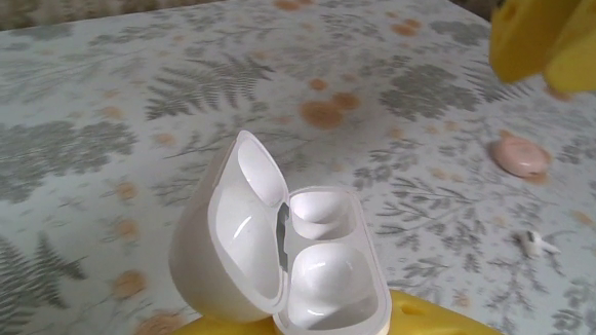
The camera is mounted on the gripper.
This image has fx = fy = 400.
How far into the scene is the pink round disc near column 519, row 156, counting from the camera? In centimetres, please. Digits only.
39.3
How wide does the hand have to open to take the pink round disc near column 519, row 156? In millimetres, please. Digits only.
54
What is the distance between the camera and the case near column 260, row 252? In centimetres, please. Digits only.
7.2
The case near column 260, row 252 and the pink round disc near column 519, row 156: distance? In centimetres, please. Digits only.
38.2
